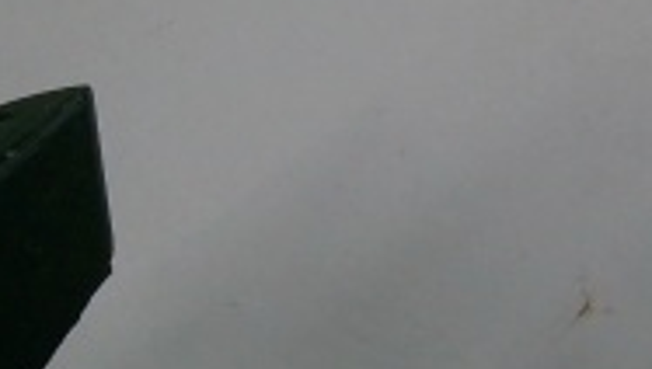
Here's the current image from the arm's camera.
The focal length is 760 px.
Prompt: How far is the point at (109, 346) from me, looking through this camera? (in mm) Tell me briefly.
Response: 188 millimetres or so.

Prompt: depth from camera for the point at (165, 186)
(in mm) Tell me briefly.
Response: Around 203 millimetres.

Prompt: How far from the camera would you say the point at (500, 102) is? (in mm) Tell me briefly.
Response: Around 190 millimetres.

Prompt: Could you estimate how far the point at (294, 339) is from the camera? (in mm) Tell me briefly.
Response: Looks like 178 millimetres.

Prompt: Say how far the point at (165, 186) is from the point at (308, 189). (in mm) Tell me briefly.
Response: Close to 38 millimetres.

Prompt: i need the depth for the point at (451, 186)
(in mm) Tell me briefly.
Response: Maybe 185 millimetres.

Prompt: how far between the point at (500, 102) and the point at (319, 360)
(in mm) Answer in a sentence.
Response: I'd say 77 millimetres.

